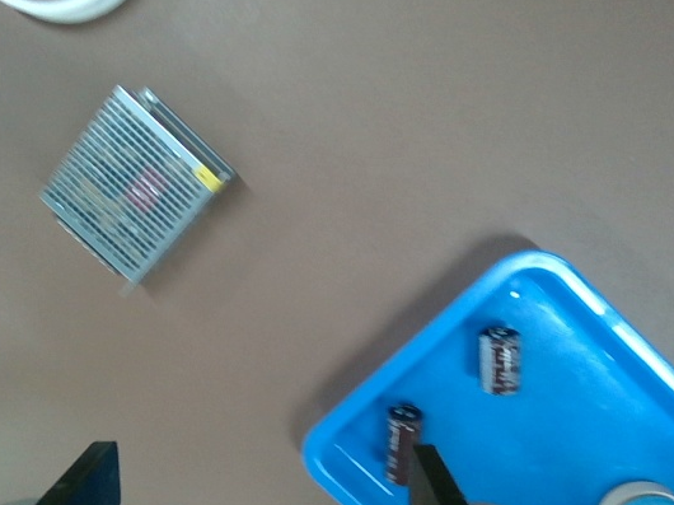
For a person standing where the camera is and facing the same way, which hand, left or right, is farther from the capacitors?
left
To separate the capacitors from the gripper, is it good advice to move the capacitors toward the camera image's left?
no
